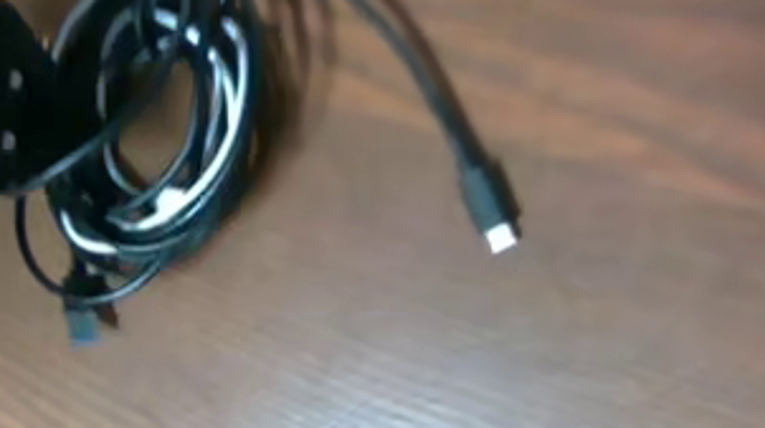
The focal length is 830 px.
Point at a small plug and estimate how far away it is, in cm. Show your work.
Location: (487, 191)
Opposite edges: (477, 163), (505, 250)
Size in the image = sqrt((505 - 477)^2 + (250 - 163)^2) = 91 px
Actual size ≈ 3.1 cm
Distance from the camera = focal length * actual size / size in the image = 830 * 3.1 / 91 = 28.3 cm
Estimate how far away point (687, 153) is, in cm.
25.1
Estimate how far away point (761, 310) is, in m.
0.241
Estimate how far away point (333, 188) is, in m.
0.306
